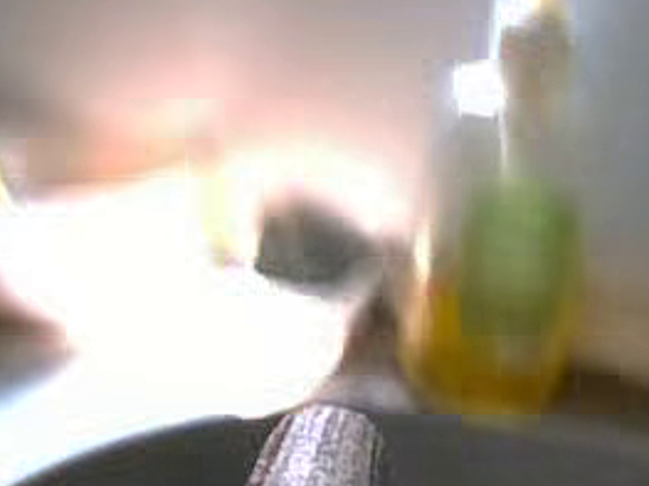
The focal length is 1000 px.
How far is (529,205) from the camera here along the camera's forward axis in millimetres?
364

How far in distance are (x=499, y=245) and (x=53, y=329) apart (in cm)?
19.1

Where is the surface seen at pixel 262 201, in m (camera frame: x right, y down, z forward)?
(-0.028, -0.019, 0.494)

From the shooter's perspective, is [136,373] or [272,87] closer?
[136,373]

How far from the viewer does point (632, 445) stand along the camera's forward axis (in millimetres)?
380

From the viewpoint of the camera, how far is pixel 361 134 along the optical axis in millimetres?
463

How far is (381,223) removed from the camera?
0.47 metres

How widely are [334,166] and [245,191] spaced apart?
5.0 cm

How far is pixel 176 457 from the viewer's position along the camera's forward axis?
371 millimetres

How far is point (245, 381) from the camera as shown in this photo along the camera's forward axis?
0.41m

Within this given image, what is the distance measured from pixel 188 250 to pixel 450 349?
13.1 cm

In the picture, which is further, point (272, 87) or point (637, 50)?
point (272, 87)

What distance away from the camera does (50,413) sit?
37.0cm

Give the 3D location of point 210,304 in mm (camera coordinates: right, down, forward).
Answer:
(-46, 26, 427)

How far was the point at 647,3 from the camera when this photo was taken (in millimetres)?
392

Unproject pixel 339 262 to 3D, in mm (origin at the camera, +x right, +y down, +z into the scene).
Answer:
(7, 9, 456)

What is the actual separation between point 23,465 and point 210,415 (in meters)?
0.07

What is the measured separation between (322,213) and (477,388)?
0.13 m

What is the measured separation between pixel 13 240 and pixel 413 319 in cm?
15.9

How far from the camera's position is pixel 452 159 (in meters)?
0.38
